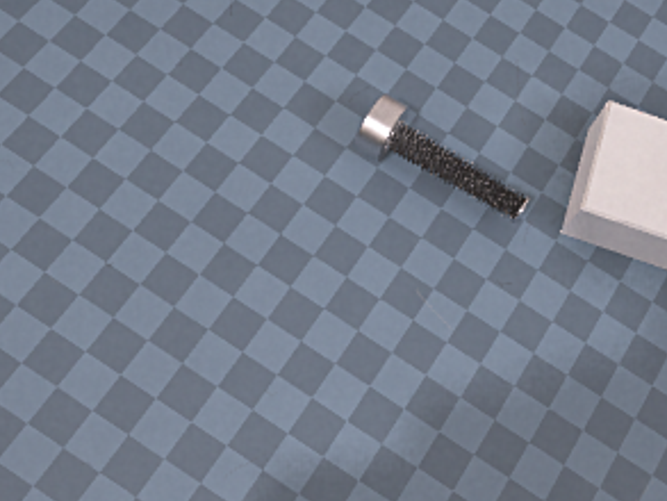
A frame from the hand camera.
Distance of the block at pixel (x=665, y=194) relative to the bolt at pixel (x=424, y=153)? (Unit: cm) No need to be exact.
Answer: 6
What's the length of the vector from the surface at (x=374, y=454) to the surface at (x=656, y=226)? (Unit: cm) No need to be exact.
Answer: 8
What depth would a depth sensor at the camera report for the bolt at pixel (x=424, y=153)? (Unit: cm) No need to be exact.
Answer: 20
